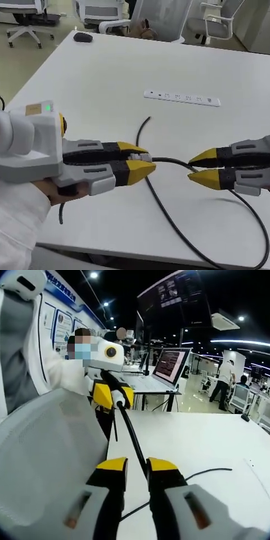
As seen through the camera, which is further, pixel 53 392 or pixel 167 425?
pixel 167 425

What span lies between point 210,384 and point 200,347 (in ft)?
7.158

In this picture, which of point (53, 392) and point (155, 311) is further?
point (155, 311)

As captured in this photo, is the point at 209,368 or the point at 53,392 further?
the point at 209,368

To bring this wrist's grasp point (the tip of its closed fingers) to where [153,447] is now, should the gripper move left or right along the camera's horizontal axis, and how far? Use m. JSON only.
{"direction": "right", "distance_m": 0.061}

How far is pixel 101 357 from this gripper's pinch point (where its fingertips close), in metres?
0.190

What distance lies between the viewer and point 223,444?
424mm

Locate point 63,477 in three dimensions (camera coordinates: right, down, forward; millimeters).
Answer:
(-161, 161, 192)

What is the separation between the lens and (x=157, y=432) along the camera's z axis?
50.0 cm

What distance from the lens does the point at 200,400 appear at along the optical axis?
315.2 centimetres

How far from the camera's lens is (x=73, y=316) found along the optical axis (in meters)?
1.756

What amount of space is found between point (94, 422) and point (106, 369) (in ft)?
0.702

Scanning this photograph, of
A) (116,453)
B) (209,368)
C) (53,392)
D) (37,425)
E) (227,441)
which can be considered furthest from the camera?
(209,368)

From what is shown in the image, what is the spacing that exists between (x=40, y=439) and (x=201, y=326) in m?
0.685

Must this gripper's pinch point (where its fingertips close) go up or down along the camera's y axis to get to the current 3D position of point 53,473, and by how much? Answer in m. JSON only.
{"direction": "down", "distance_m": 0.079}

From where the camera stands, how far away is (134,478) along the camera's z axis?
287 millimetres

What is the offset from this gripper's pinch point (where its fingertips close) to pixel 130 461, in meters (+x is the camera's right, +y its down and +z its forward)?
(-0.024, 0.115, 0.220)

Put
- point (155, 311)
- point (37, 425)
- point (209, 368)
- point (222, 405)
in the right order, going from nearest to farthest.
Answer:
1. point (37, 425)
2. point (155, 311)
3. point (222, 405)
4. point (209, 368)

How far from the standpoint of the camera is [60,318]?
136.9 cm

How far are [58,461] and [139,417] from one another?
0.459 metres

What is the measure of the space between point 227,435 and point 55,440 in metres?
0.733

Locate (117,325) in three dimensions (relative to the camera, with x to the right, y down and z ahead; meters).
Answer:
(-0.724, -3.247, 4.034)

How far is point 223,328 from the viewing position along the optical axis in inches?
80.44

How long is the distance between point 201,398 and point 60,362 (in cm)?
383.8

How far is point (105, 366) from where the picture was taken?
8.75 inches

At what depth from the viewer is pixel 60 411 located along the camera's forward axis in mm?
248

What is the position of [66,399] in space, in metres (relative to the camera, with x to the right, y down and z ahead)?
(-0.181, -0.014, 0.274)
